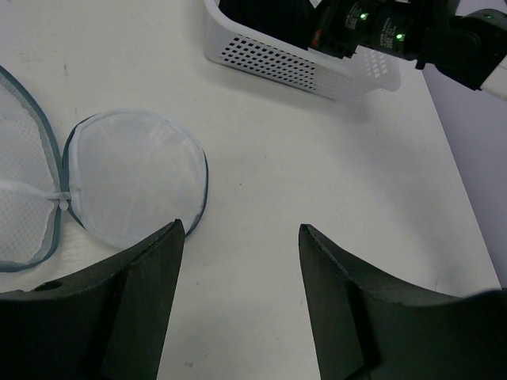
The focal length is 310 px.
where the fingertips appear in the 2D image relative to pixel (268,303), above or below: above
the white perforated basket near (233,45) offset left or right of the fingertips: left: 2.4 cm
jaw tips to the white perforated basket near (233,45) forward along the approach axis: 32.7 cm
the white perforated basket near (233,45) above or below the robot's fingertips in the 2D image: above
